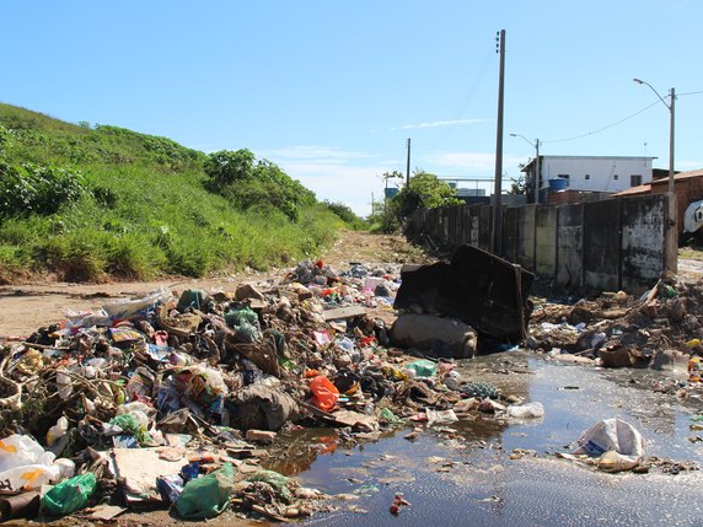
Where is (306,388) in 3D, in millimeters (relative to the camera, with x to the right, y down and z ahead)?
(-397, 1113, 5957)

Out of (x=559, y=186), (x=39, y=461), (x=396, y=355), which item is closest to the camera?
(x=39, y=461)

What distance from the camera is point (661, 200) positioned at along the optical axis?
10525 mm

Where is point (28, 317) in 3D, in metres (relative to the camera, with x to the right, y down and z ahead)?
(-4.04, 0.68, 8.48)

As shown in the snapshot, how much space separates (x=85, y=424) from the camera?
4.50m

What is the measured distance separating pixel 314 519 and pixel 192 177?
2387cm

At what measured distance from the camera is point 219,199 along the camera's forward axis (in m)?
23.6

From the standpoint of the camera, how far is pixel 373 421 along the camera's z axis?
552 centimetres

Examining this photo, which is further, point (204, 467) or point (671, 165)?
point (671, 165)

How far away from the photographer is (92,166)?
2049 cm

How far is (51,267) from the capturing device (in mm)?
12054

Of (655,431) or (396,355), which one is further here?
(396,355)

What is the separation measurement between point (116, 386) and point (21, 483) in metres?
1.09

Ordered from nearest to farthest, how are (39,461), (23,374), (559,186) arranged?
(39,461) < (23,374) < (559,186)

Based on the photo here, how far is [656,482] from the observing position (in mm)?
4220

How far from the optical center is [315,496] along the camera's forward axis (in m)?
4.02

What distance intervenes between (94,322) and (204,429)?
215 centimetres

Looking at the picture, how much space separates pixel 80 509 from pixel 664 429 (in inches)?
171

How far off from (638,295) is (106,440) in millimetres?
8921

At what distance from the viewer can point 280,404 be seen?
17.6 feet

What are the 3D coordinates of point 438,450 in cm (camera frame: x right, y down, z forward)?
(64, 139, 496)

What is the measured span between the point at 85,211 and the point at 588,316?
34.8 feet

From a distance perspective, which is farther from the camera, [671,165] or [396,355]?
[671,165]
